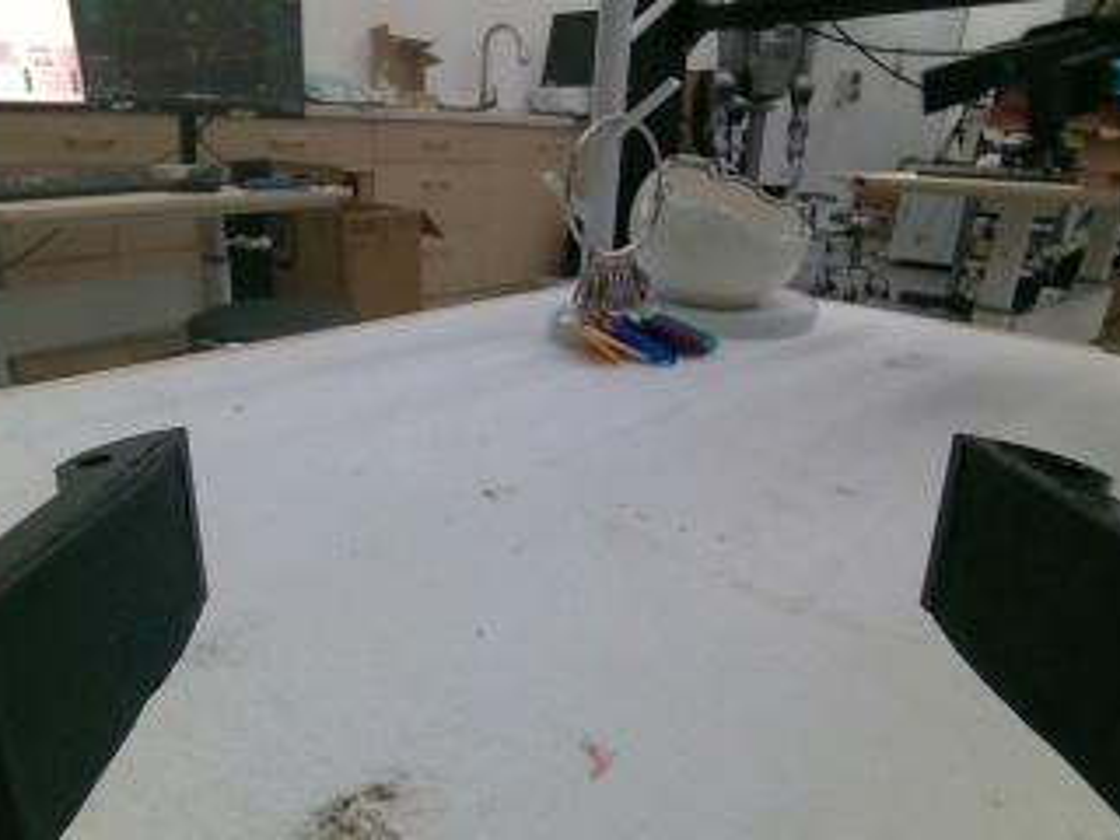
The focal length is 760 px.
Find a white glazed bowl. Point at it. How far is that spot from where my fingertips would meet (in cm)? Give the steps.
Where the fingertips would meet: pixel (551, 470), depth ≈ 11.4 cm
White glazed bowl: pixel (719, 253), depth ≈ 54.2 cm
Ahead = object depth - fingertip depth = 54.2 - 11.4 = 42.8 cm
Right of the fingertips ≈ 15.6 cm
Down from the fingertips ≈ -12.6 cm
Distance = sqrt(ahead^2 + right^2 + down^2) = sqrt(42.8^2 + 15.6^2 + (-12.6)^2) = 47.3 cm
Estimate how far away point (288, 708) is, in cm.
18.9
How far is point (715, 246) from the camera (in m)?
0.54
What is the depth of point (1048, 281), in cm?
238.0
